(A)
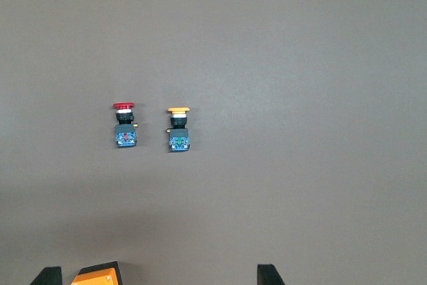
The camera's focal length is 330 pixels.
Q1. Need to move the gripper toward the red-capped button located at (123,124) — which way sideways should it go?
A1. left

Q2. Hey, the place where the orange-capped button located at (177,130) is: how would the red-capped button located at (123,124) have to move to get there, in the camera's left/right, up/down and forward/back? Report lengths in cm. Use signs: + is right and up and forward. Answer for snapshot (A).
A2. 10, -1, -1

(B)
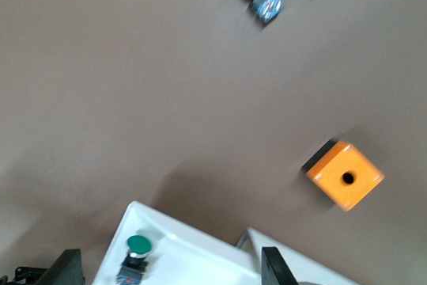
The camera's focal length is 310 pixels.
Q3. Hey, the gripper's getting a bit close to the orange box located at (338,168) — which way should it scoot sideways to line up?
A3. right

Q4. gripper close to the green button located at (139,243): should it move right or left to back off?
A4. right

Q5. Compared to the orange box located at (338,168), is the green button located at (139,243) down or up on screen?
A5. down

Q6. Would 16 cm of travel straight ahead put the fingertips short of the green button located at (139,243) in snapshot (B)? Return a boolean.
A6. true

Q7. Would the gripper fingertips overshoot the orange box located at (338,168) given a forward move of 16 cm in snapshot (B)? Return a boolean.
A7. false

